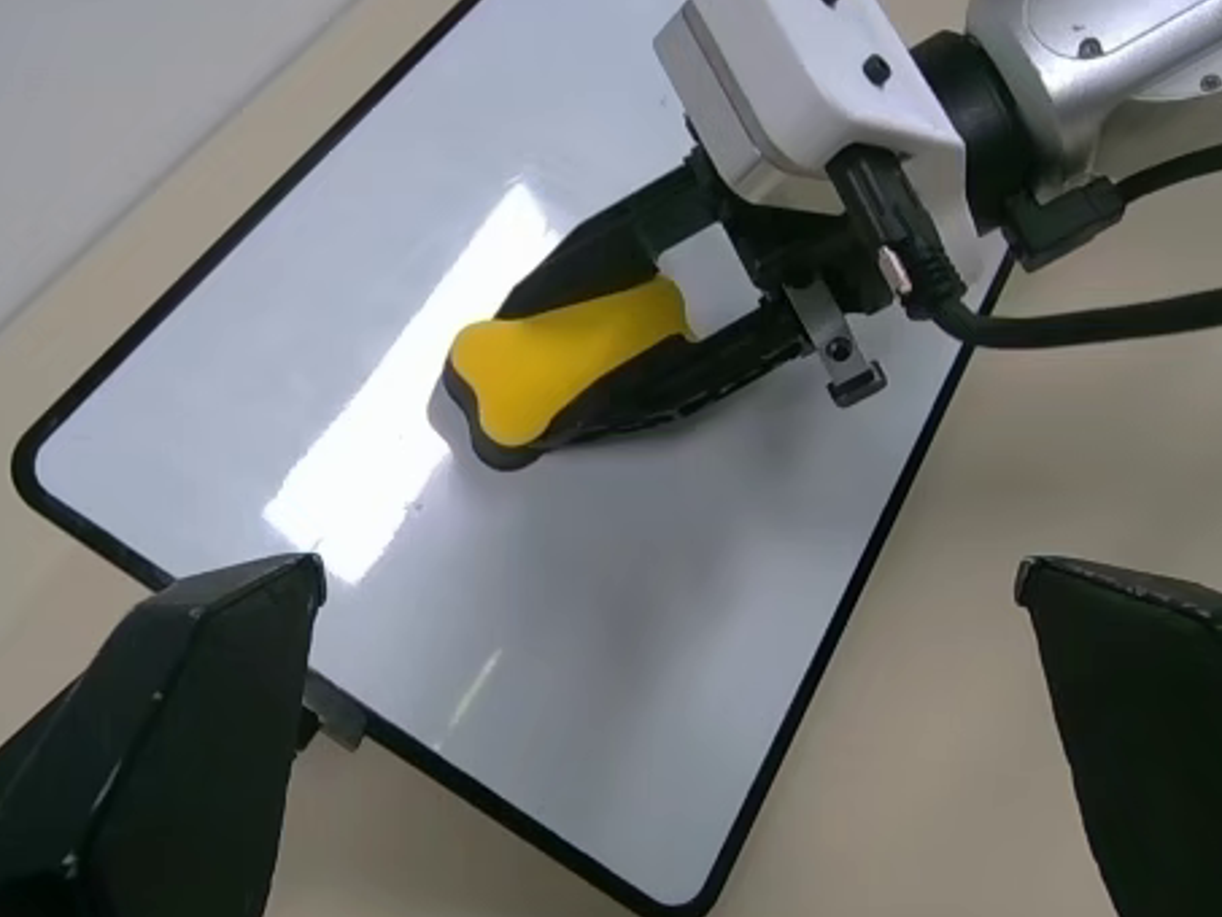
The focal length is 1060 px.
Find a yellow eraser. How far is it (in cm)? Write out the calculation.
Position in the image: (554, 365)
Opposite edges: (476, 396), (679, 290)
Apparent size = sqrt((679 - 476)**2 + (396 - 290)**2) = 229 px
Real size ~ 5.4 cm
Distance = focal length * real size / apparent size = 1060 * 5.4 / 229 = 25.0 cm
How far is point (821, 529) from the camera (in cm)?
29.4
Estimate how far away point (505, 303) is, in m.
0.256
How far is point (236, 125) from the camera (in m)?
0.438
